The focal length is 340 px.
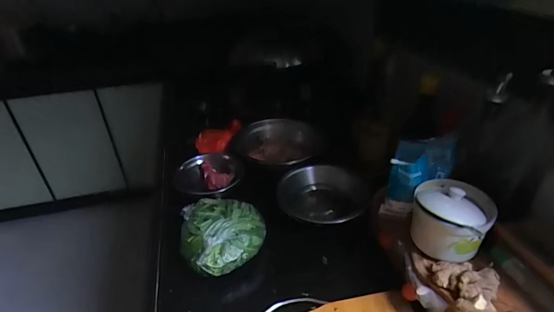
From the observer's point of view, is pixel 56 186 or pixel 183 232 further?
pixel 56 186

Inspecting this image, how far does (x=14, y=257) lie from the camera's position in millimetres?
1832

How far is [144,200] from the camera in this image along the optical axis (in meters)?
1.809

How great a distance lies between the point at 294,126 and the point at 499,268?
0.551 meters

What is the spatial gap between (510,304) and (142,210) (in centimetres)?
172.7

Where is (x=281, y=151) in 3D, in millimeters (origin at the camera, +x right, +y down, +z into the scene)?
(12, -11, 838)

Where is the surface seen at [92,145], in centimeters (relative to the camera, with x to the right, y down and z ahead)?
(-92.3, -5.1, 171.2)

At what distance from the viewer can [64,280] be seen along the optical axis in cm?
185.2

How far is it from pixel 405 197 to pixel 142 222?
162.0 cm

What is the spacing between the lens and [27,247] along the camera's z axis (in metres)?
1.842

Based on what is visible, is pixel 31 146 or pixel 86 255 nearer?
pixel 31 146

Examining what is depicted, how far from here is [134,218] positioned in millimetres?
1836

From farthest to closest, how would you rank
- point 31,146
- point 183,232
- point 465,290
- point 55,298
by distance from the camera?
point 55,298 > point 31,146 > point 183,232 > point 465,290

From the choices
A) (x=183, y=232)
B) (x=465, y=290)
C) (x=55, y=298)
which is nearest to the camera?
(x=465, y=290)

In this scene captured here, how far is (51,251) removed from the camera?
1.851 metres

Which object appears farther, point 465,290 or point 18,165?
point 18,165

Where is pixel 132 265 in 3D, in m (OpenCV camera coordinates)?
(-0.786, 0.599, 1.862)

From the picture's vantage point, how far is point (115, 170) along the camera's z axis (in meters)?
1.782

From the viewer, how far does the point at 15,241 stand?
184.0 centimetres

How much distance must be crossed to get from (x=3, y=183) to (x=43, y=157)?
0.249 meters

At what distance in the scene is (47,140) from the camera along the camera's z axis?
1.664 m

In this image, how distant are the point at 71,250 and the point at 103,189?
0.385 meters

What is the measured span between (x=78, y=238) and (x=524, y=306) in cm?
200.4
